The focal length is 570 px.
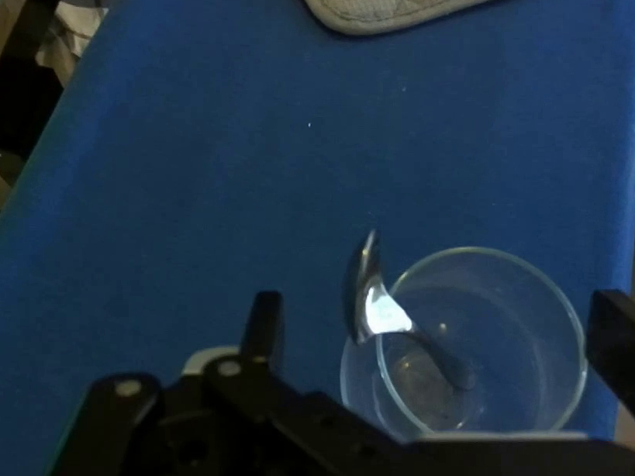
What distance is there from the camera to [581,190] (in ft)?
1.08

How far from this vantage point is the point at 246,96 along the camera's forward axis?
33.5 cm

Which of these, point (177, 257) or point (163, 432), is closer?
point (163, 432)

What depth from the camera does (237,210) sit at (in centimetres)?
30.9

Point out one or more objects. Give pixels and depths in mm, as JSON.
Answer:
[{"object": "silver spoon", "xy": [383, 310], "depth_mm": 164}]

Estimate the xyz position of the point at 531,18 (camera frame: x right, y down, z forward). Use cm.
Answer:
(14.2, -14.5, 37.5)

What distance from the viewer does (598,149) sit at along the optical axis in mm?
340

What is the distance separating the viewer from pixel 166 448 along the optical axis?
4.40 inches

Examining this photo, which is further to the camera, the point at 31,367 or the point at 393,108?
the point at 393,108

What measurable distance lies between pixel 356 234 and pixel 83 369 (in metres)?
0.15

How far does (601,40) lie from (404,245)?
20.4 centimetres

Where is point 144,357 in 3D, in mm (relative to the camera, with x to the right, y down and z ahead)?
(-83, 57, 276)

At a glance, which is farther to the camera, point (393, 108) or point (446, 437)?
point (393, 108)

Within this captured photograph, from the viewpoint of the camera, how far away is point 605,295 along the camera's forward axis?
0.15 meters

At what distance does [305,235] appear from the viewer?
307 millimetres

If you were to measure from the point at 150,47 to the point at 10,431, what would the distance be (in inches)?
8.62

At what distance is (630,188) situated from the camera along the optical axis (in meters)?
0.33

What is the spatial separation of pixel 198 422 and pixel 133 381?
0.01m
